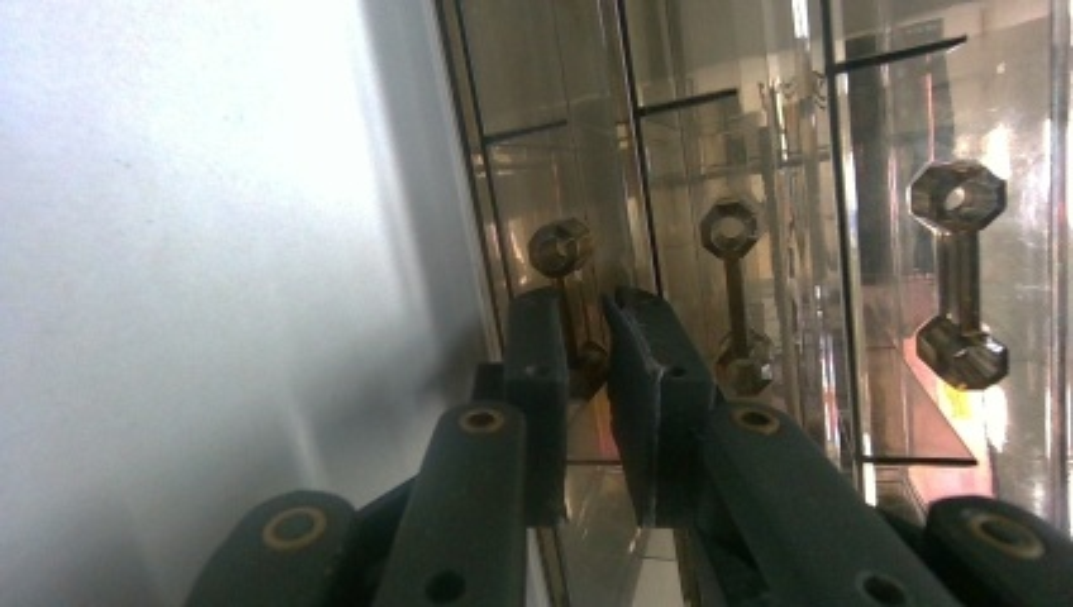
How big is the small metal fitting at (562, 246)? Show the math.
Physical size ≈ 1.1 cm
Edge pixels: (533, 262), (592, 232)
Apparent size = √((592 − 533)² + (262 − 232)²) = 66 px
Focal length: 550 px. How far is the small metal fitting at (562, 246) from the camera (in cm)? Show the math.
Distance from the camera = focal length × physical size / apparent size = 550 × 1.1 / 66 = 9.2 cm
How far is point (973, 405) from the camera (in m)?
0.076
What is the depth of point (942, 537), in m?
0.053
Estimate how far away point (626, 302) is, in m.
0.086
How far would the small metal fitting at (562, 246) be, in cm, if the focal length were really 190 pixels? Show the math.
Distance from the camera = focal length × physical size / apparent size = 190 × 1.1 / 66 = 3.2 cm
